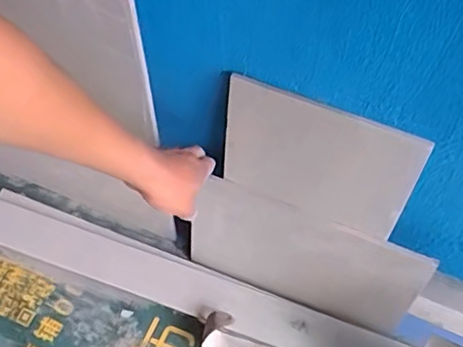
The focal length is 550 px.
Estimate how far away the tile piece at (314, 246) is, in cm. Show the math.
Edges: (195, 216), (414, 299)
True size ~ 35.0 cm
Apparent size = sqrt((414 - 195)**2 + (299 - 216)**2) = 234 px
Distance from the camera = focal length * true size / apparent size = 550 * 35.0 / 234 = 82.3 cm
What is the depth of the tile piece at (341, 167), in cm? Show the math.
Edges: (225, 127), (411, 192)
True size ~ 24.2 cm
Apparent size = sqrt((411 - 225)**2 + (192 - 127)**2) = 197 px
Distance from the camera = focal length * true size / apparent size = 550 * 24.2 / 197 = 67.6 cm
